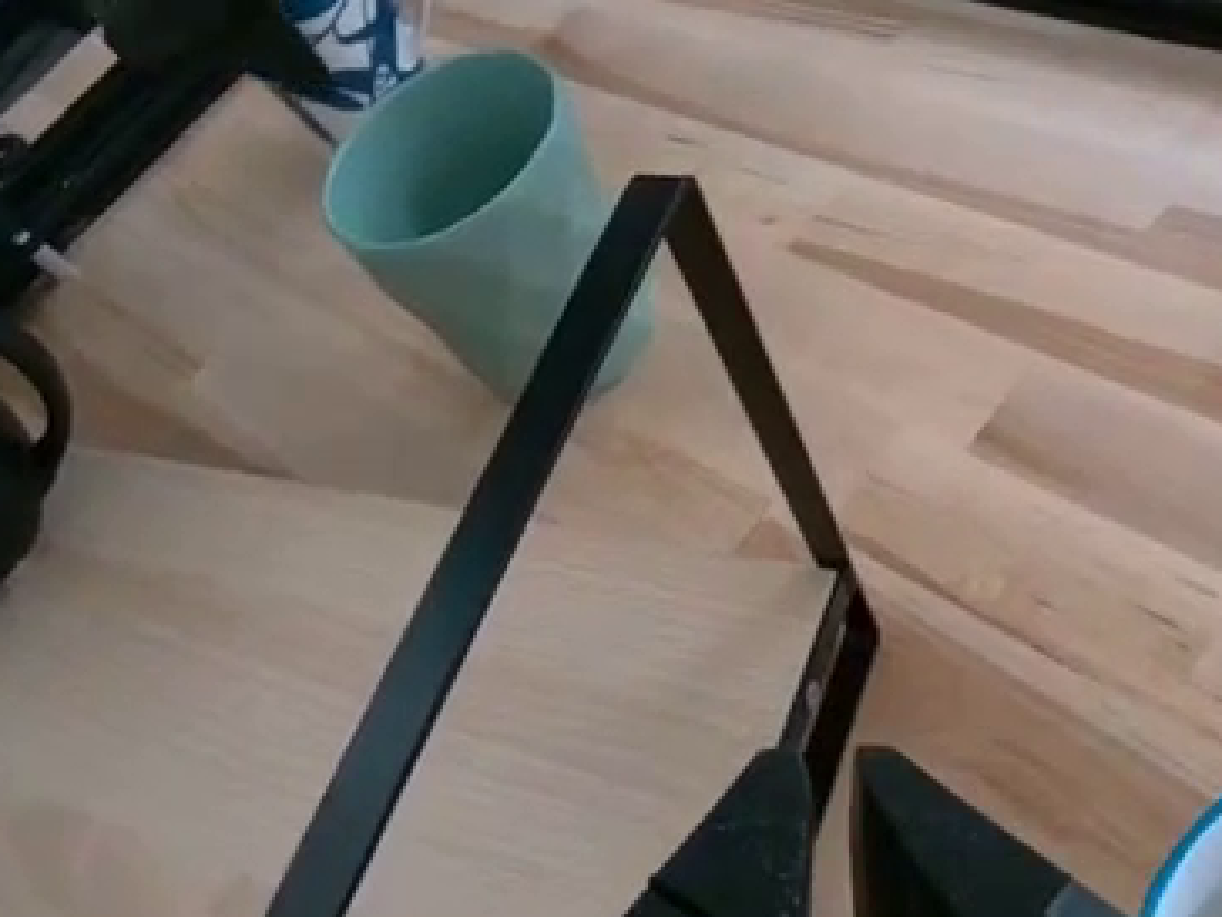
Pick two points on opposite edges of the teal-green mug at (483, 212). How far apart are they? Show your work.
Actual size ≈ 8.0 cm
Endpoints: (398, 301), (572, 119)
Apparent size = √((572 − 398)² + (301 − 119)²) = 252 px
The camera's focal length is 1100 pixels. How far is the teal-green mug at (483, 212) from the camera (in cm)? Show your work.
Distance = focal length × actual size ÷ apparent size = 1100 × 8.0 ÷ 252 = 34.9 cm
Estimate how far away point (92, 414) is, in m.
0.516
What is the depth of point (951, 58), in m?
0.434
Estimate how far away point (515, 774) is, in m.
0.294
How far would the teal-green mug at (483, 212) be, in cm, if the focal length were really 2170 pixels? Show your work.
Distance = focal length × actual size ÷ apparent size = 2170 × 8.0 ÷ 252 = 68.9 cm
